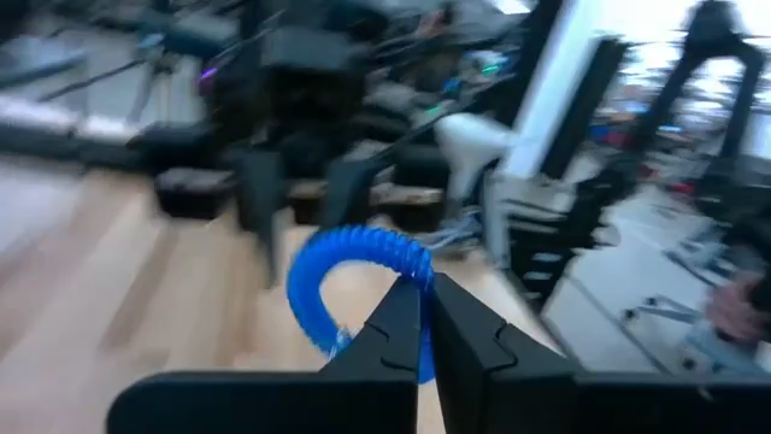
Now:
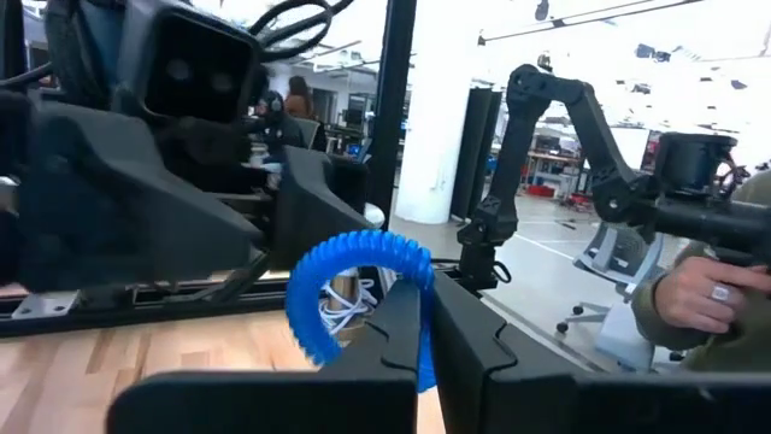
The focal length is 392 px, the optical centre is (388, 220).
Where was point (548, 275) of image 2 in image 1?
[629, 259]
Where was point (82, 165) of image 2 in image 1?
moved
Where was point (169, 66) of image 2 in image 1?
moved
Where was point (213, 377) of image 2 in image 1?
on the gripper
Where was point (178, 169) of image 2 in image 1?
moved
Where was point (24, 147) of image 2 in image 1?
moved
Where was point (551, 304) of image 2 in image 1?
[625, 290]
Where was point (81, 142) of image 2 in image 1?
moved
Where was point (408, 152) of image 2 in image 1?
hidden
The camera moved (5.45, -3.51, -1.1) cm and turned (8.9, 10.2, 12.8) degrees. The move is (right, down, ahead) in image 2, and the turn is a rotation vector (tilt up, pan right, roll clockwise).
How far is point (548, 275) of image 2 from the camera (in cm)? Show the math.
In image 1: (629, 259)
Lens distortion: small
Corrected for the turn = (629, 259) rotated by (-8.9, -10.2, -12.8) degrees = (554, 272)
Parallax in x = 554 − 548 = 6 px, too small to triangulate
Depth by eye ≈ 341.6 cm
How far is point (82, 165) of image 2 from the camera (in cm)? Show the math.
In image 1: it moved, so can't triangulate
Depth by eye ≈ 10.6 cm
